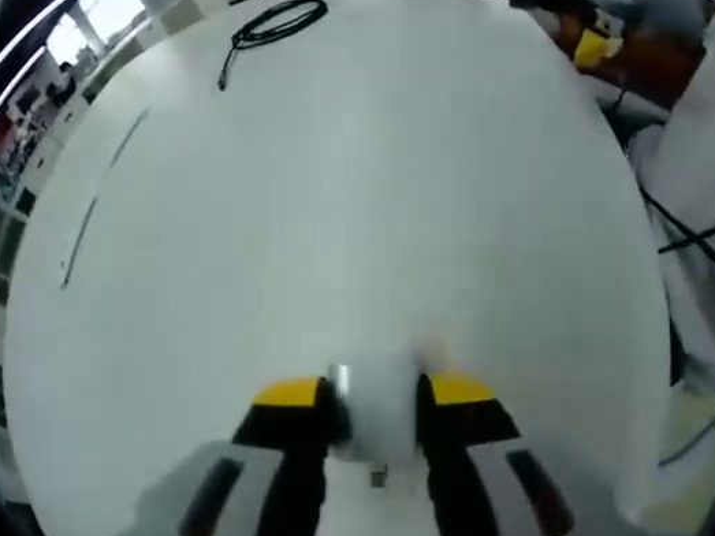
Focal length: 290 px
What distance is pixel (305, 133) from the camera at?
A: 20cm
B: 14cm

A: 20cm

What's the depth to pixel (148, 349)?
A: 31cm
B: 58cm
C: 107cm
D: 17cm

D: 17cm

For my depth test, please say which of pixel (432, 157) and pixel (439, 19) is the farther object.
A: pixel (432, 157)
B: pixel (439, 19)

B: pixel (439, 19)

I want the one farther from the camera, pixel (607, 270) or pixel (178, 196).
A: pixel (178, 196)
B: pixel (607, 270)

A: pixel (178, 196)

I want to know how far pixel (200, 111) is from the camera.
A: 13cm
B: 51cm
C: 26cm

C: 26cm

